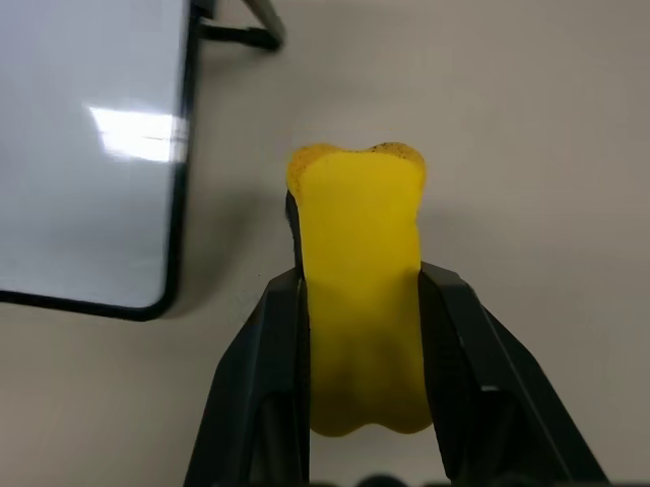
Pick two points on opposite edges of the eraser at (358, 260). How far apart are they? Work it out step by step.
Physical size ~ 6.2 cm
Endpoints: (355, 150), (363, 425)
Size in the image = sqrt((363 - 355)**2 + (425 - 150)**2) = 275 px
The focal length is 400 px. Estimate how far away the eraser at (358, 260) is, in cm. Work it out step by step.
Distance from the camera = focal length * physical size / size in the image = 400 * 6.2 / 275 = 9.0 cm
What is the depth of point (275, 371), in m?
0.063
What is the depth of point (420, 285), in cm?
9.0
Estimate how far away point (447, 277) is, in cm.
8.7
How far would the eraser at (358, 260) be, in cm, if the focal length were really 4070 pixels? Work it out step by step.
Distance from the camera = focal length * physical size / size in the image = 4070 * 6.2 / 275 = 91.8 cm
